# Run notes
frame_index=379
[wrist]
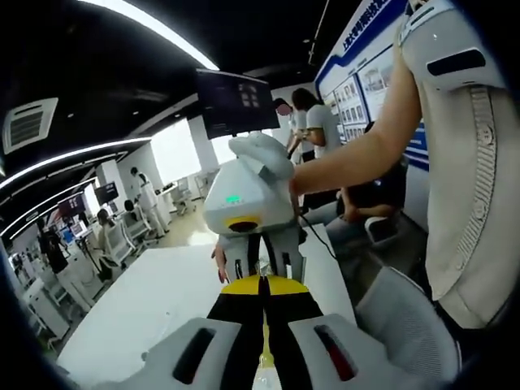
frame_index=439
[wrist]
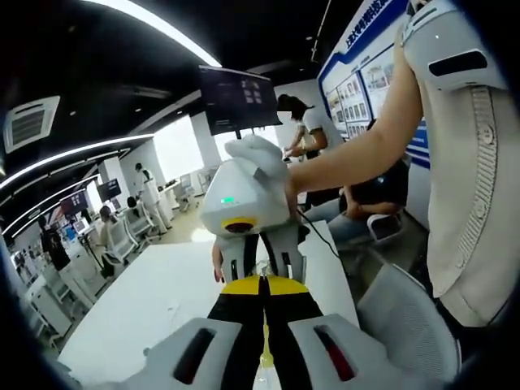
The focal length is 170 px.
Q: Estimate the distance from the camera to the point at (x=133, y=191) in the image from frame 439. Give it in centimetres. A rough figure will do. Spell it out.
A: five hundred twenty-three centimetres
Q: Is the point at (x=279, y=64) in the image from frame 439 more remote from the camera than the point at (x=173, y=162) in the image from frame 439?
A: no
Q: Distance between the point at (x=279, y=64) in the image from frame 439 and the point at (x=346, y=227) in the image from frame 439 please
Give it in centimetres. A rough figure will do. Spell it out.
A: three hundred fifty-seven centimetres
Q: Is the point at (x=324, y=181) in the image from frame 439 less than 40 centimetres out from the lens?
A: yes
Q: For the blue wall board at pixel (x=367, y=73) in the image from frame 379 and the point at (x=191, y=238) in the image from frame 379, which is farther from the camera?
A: the point at (x=191, y=238) in the image from frame 379
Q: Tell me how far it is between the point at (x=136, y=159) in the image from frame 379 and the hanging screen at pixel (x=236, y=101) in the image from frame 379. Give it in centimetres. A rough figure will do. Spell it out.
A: six hundred eleven centimetres
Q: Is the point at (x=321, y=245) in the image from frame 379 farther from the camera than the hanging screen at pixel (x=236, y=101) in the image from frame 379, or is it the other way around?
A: the hanging screen at pixel (x=236, y=101) in the image from frame 379
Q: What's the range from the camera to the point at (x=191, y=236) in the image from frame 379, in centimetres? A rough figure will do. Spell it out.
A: two hundred ninety-two centimetres
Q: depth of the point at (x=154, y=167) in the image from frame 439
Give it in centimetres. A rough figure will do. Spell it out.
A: five hundred two centimetres
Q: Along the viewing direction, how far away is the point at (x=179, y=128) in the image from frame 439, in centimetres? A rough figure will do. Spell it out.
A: four hundred seventy-seven centimetres
